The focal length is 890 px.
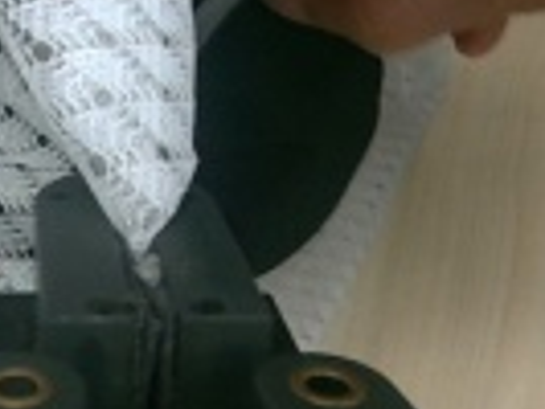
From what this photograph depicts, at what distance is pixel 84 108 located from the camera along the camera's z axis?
95mm

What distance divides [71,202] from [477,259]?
0.638ft

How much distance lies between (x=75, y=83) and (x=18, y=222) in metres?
0.025

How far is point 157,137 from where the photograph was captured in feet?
0.320

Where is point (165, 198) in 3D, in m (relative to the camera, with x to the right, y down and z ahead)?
(-0.012, -0.001, 0.096)

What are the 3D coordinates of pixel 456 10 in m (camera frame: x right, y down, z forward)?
(0.032, -0.036, 0.174)

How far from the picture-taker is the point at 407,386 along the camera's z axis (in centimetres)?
25.5

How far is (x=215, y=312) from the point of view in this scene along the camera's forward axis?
8.1 centimetres

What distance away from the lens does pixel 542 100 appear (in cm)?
30.8

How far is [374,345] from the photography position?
0.841 ft

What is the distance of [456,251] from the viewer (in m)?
0.277

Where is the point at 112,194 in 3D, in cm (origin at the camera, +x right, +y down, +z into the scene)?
(-1.7, -0.1, 9.5)

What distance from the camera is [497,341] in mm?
269

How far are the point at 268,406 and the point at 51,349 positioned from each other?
20 mm

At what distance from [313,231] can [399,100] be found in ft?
0.201

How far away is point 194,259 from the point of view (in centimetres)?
8.9
